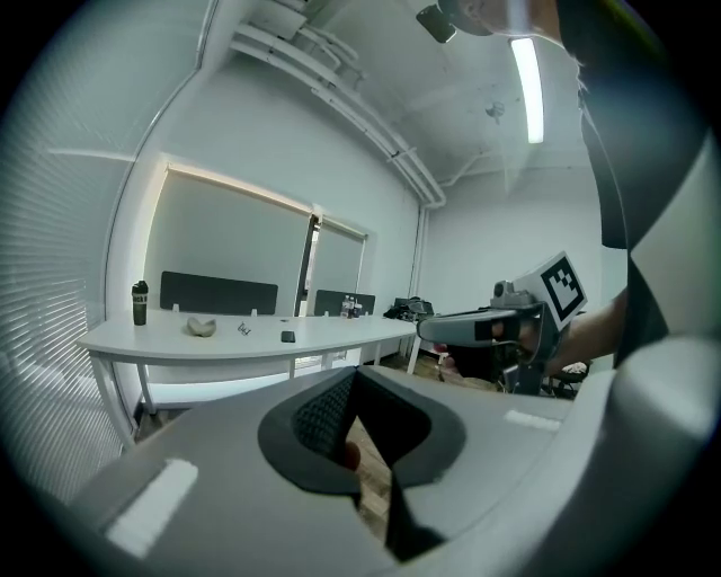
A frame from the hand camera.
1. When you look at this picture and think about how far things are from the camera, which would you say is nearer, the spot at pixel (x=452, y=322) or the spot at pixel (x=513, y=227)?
The spot at pixel (x=452, y=322)
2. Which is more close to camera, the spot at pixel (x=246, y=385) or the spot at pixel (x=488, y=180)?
The spot at pixel (x=246, y=385)
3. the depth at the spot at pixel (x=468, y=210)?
Approx. 253.4 centimetres
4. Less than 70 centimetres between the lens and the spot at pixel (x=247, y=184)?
No
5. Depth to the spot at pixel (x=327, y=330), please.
Approx. 115.0 centimetres
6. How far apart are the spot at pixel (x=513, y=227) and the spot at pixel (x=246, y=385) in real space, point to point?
Approx. 387.4 centimetres
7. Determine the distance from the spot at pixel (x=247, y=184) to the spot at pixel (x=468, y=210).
Approx. 318.2 centimetres
